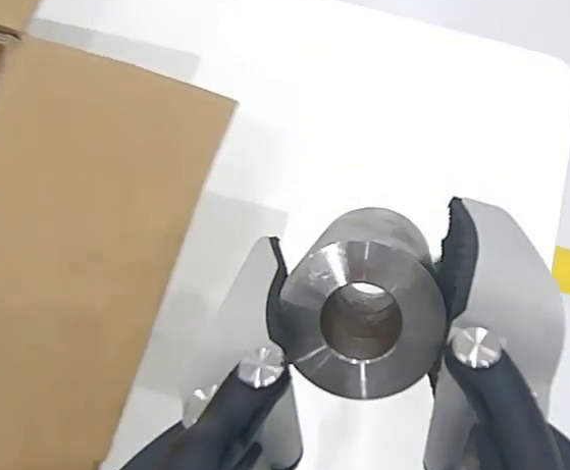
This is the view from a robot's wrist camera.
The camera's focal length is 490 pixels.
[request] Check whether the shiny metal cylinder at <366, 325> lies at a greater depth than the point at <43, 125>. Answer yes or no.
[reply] no
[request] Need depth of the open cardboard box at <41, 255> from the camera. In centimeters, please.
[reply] Around 25.0 cm.
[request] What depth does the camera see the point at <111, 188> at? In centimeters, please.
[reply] The point at <111, 188> sits about 25.6 cm away.
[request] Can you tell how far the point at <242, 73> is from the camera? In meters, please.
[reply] Roughly 0.453 m.
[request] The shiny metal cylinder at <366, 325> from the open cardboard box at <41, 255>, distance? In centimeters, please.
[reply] About 19.9 cm apart.
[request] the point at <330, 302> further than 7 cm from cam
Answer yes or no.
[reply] yes
